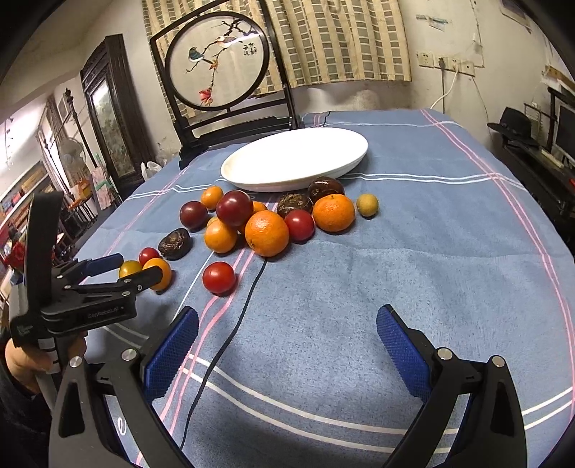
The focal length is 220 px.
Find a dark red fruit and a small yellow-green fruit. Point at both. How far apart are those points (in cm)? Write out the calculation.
Dark red fruit: pixel (234, 208), depth ≈ 21.4 cm
Small yellow-green fruit: pixel (368, 205), depth ≈ 22.9 cm
Difference in the image plane ≈ 14.1 cm
Depth difference = 22.9 - 21.4 = 1.5 cm
Distance = √(difference in the image plane² + depth difference²) = √(14.1² + 1.5²) = 14.2 cm
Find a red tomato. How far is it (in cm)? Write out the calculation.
Pixel: (218, 278)
Edges: (219, 261), (219, 295)
Apparent span = 295 - 261 = 34 px
Real span ≈ 3.1 cm
Depth = focal length × real span / apparent span = 220 × 3.1 / 34 = 20.1 cm
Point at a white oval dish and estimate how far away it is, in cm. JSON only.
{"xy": [284, 161], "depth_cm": 39.4}
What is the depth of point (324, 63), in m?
0.781
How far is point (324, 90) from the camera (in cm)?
96.6
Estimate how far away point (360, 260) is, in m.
0.198
